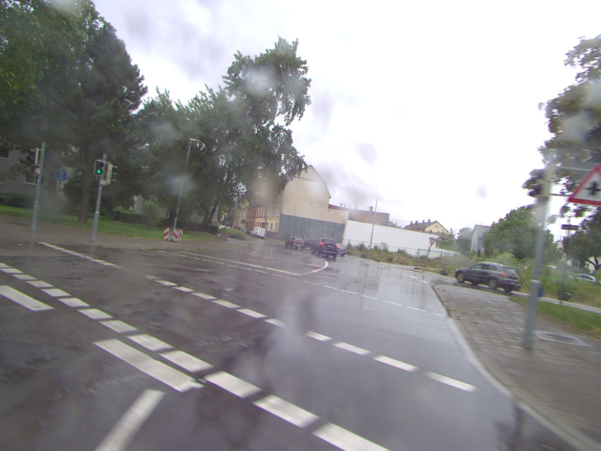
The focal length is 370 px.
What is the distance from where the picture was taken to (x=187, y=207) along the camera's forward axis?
33716 millimetres

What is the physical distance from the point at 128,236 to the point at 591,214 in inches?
792

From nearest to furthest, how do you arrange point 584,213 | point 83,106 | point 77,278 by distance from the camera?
point 77,278
point 584,213
point 83,106

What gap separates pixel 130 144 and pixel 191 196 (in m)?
14.5

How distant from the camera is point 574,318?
10.0 meters

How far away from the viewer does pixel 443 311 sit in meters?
10.2

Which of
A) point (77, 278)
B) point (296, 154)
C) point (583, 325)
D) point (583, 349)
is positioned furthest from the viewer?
point (296, 154)

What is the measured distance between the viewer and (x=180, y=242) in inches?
884

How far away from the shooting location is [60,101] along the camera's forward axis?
22.5m

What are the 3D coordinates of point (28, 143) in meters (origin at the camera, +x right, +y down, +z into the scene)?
(-12.89, -3.72, 18.60)

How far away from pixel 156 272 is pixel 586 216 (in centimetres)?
1193

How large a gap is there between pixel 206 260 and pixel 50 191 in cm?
3595

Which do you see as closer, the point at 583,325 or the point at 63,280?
the point at 63,280

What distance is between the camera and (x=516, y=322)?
29.2 feet

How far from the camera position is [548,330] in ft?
27.2

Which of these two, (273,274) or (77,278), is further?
(273,274)

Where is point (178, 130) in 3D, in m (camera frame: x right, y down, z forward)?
(-11.22, -8.36, 35.22)

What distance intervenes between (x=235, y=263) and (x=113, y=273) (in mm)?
6218

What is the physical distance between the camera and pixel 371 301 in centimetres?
967

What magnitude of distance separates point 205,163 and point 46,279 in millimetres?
29717

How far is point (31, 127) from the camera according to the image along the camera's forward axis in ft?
70.6

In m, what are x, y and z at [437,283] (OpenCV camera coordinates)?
(7.18, 2.91, 18.89)

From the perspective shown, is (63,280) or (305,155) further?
(305,155)
